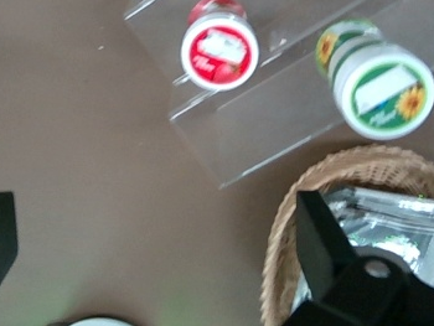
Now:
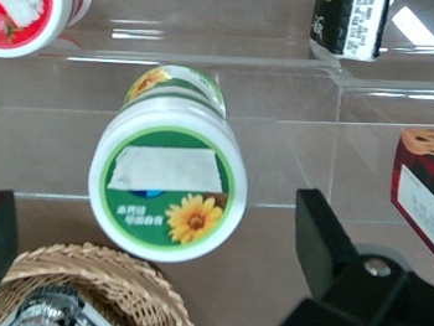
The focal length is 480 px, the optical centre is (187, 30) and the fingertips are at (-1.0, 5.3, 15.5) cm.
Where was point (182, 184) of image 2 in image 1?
[395, 89]
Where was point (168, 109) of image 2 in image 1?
[362, 61]
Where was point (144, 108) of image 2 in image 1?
[348, 67]
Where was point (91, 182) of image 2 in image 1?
[349, 117]
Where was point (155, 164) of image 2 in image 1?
[375, 89]
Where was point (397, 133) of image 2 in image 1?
out of view
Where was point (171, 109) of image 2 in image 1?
[364, 59]
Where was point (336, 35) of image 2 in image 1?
out of view
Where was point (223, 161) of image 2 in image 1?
[408, 66]
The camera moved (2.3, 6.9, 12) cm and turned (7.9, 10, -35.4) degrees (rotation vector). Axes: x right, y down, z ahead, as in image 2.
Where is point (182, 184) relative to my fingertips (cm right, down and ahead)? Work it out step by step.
In image 1: (395, 89)
Lens distortion: small
Without the rotation = (395, 89) rotated by (-7.9, -10, 35.4) degrees = (223, 235)
Parallax in y = 235 − 184 = 51 px
Pixels from centre = 235 − 30 = 205 px
Depth = (focal length × move down − pixels from centre × move ahead) / parallax = (480 × 6.9 − 205 × 12) / 51 = (3312 − 2460) / 51 = 852 / 51 = 16.7 cm
Right of the camera = (x − centre x) × depth / focal length = (182 − 187) × 16.7 / 480 = -0.2 cm
Down from the camera = (y − centre y) × depth / focal length = (184 − 30) × 16.7 / 480 = 5.4 cm
Offset = (right, down, depth) − fingertips = (-0.2, 5.4, 16.7) − (-1.0, 5.3, 15.5) = (0.8, 0.1, 1.2) cm
Between the fingers? maybe
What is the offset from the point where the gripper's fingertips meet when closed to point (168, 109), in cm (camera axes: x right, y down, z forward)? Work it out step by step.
In image 1: (362, 61)
Lens distortion: small
Without the rotation = (362, 61) rotated by (-7.9, -10, 35.4) degrees = (212, 193)
Parallax in y = 193 − 109 = 84 px
Pixels from centre = 193 − 30 = 163 px
Depth = (focal length × move down − pixels from centre × move ahead) / parallax = (480 × 6.9 − 163 × 12) / 84 = (3312 − 1956) / 84 = 1356 / 84 = 16.1 cm
Right of the camera = (x − centre x) × depth / focal length = (168 − 187) × 16.1 / 480 = -0.6 cm
Down from the camera = (y − centre y) × depth / focal length = (109 − 30) × 16.1 / 480 = 2.6 cm
Offset = (right, down, depth) − fingertips = (-0.6, 2.6, 16.1) − (-1.0, 5.3, 15.5) = (0.4, -2.7, 0.6) cm
Between the fingers? no
